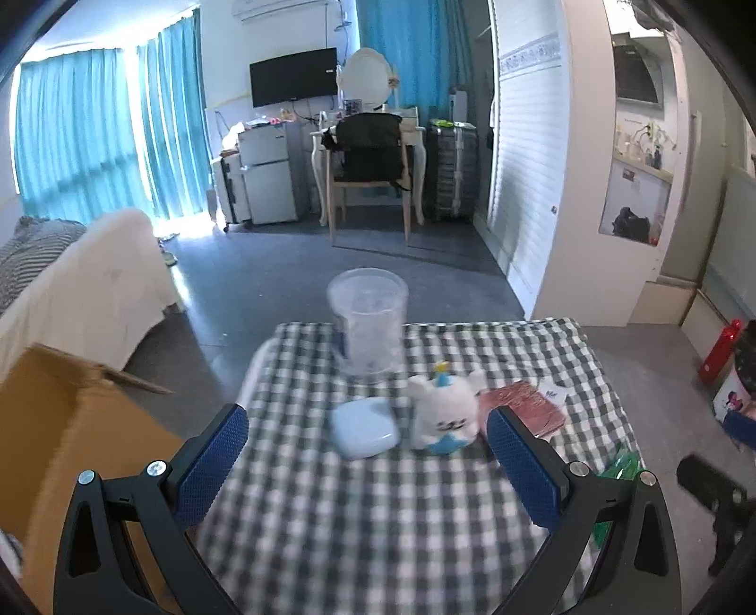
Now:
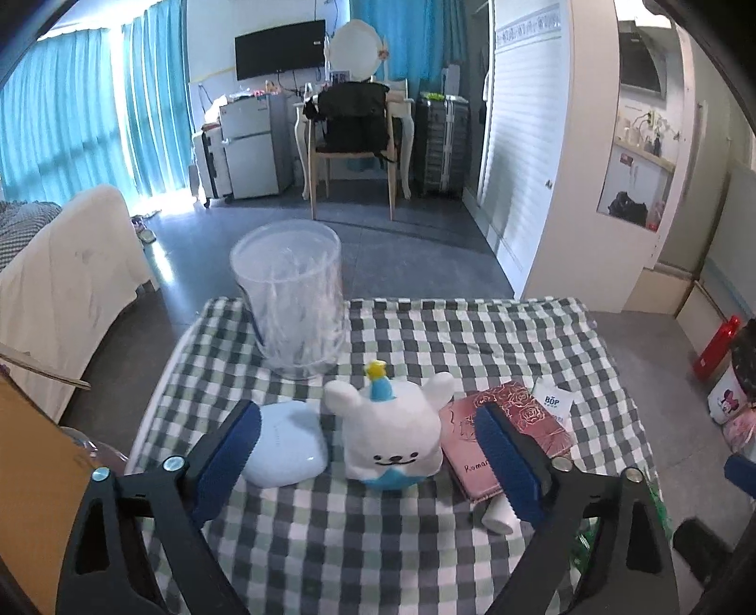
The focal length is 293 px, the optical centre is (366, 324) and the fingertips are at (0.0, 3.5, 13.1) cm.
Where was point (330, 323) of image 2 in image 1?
[395, 343]
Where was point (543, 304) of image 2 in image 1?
[544, 324]
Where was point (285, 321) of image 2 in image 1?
[361, 342]
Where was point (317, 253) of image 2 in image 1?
[388, 293]
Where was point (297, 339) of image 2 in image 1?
[371, 355]
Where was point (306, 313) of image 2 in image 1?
[378, 336]
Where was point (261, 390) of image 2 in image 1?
[341, 392]
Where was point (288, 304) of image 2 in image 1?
[365, 330]
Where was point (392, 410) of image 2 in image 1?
[451, 392]
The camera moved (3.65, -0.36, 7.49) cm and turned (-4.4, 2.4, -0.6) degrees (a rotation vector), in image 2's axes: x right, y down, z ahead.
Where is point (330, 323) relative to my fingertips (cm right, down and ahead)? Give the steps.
Same point in image 1: (395, 343)
Lens distortion: small
With the camera's turn undone = (395, 343) rotated by (4.4, -2.4, 0.6) degrees = (383, 321)
Disparity in x = 383 − 330 = 53 px
Pixels from centre = 383 − 366 = 17 px
Depth = (focal length × move right − pixels from centre × move ahead) ÷ disparity = (293 × 3.65 − 17 × 7.49) ÷ 53 = (1069.45 − 127.33) ÷ 53 = 942.12 ÷ 53 = 17.8 cm
Right of the camera = (x − centre x) × depth ÷ focal length = (330 − 366) × 17.8 ÷ 293 = -2.2 cm
Down from the camera = (y − centre y) × depth ÷ focal length = (323 − 324) × 17.8 ÷ 293 = -0.1 cm
Offset = (right, down, depth) − fingertips = (-2.2, -0.1, 17.8) − (0.0, 3.5, 13.1) = (-2.2, -3.6, 4.7) cm
If I closed now, would that point be between the fingertips? no
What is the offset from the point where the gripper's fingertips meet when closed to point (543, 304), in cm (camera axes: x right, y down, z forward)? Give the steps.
Same point in image 1: (544, 324)
Lens distortion: too large to triangulate
Depth ≈ 22.9 cm
Right of the camera ≈ 16.0 cm
Down from the camera ≈ -1.8 cm
Offset = (right, down, depth) − fingertips = (16.0, -1.8, 22.9) − (0.0, 3.5, 13.1) = (16.0, -5.3, 9.8) cm
If I closed now, would that point be between the fingertips? no
